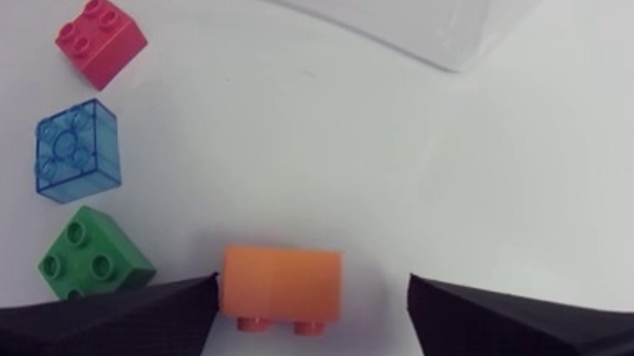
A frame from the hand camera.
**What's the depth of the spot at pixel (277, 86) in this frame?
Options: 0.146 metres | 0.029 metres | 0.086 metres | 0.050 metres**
0.146 metres

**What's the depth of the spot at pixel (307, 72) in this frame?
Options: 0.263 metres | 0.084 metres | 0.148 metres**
0.148 metres

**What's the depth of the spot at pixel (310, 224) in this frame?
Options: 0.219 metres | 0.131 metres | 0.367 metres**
0.131 metres

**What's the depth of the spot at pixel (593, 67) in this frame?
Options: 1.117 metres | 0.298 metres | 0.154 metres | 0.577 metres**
0.154 metres

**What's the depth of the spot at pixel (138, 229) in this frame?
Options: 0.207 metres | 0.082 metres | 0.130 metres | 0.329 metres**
0.130 metres

